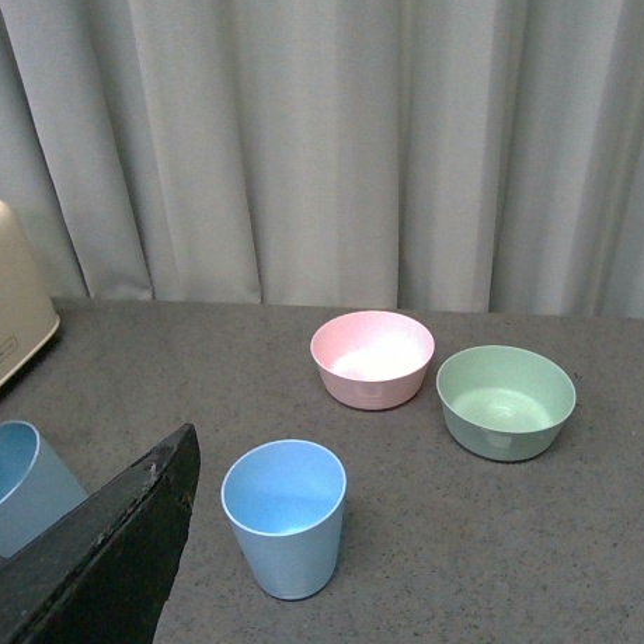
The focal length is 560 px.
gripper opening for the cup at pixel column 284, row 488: 2.8 inches
